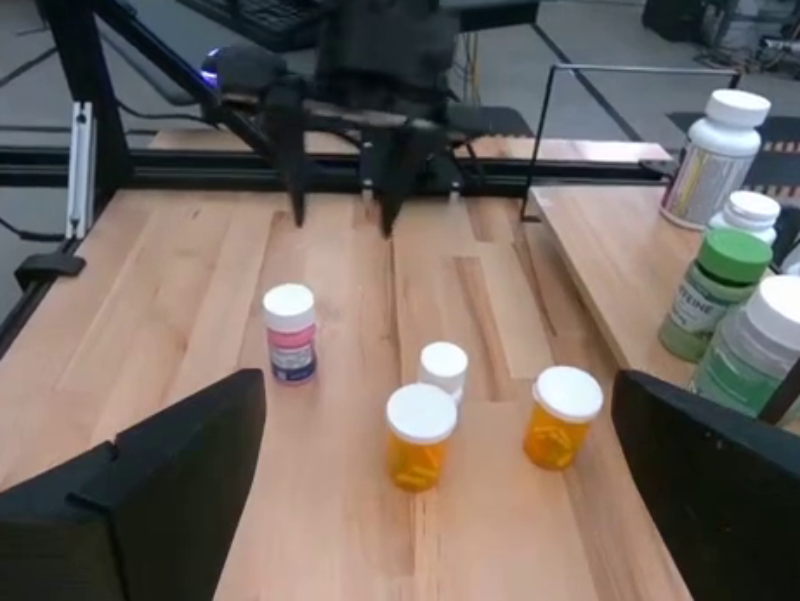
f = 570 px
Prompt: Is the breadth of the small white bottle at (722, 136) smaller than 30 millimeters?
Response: No.

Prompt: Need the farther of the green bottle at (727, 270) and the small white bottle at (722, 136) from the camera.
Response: The small white bottle, it's more distant.

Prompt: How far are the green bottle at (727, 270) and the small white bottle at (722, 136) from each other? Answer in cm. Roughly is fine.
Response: Roughly 21 centimeters in a straight line.

